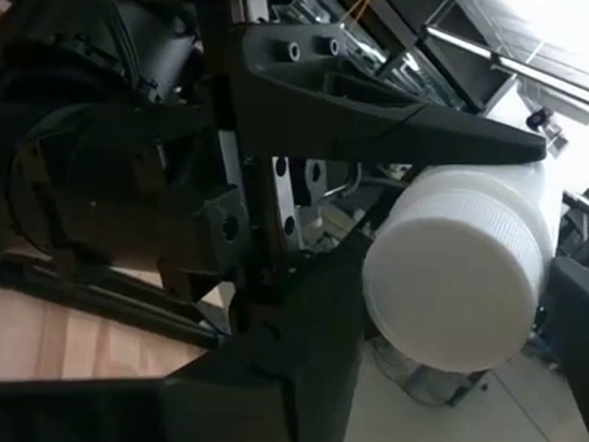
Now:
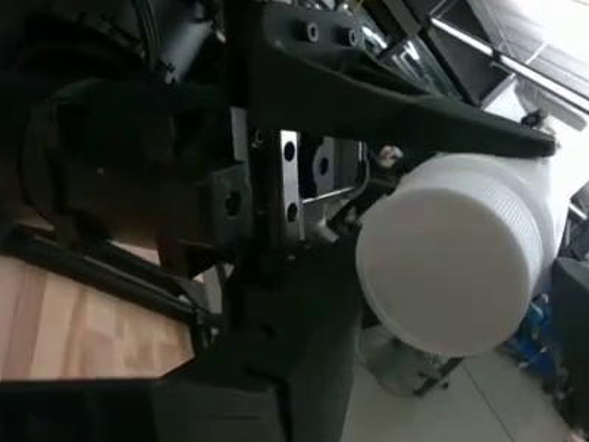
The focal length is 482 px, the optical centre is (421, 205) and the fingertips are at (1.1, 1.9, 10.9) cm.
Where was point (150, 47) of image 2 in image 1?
[130, 65]
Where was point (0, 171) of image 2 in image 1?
out of view
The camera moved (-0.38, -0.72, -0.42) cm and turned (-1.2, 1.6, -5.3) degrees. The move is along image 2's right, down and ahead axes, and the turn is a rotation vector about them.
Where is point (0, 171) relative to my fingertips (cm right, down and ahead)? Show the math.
Match in image 1: out of view, so can't triangulate
Depth by eye ≈ 15.3 cm
Right of the camera = (x − centre x) × depth ÷ focal length = (0 − 421) × 15.3 ÷ 482 = -13.4 cm
Down from the camera = (y − centre y) × depth ÷ focal length = (171 − 205) × 15.3 ÷ 482 = -1.1 cm
From the fingertips = (right, down, depth) − fingertips = (-13.4, -1.1, 15.3) − (1.1, 1.9, 10.9) = (-14.5, -3.0, 4.4) cm
Would closing now pinch that exact spot? no
